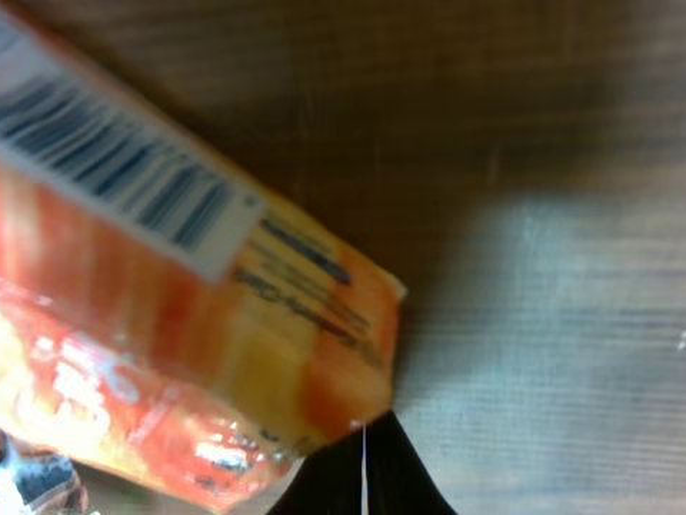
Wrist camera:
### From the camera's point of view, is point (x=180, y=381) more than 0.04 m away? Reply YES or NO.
YES

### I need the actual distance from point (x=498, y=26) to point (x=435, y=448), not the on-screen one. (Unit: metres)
Around 0.087 m.

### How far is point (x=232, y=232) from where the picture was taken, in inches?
Estimated at 2.7 in.

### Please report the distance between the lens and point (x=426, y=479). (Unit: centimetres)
Around 6.3 cm.

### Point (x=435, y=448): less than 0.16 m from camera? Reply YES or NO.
YES

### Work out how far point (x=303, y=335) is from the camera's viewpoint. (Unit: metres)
0.070 m, roughly.

